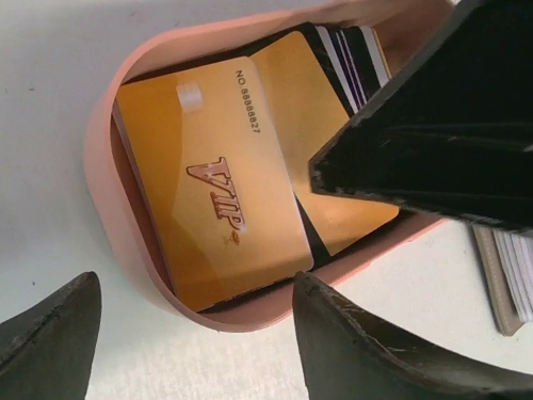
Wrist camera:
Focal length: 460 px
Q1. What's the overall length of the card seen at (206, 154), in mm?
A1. 85 mm

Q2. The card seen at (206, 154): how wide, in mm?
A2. 54 mm

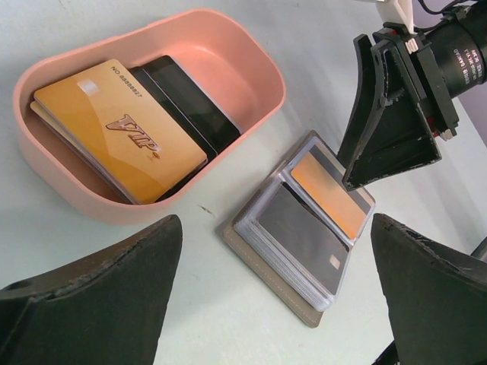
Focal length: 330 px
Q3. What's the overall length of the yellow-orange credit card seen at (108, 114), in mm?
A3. 85 mm

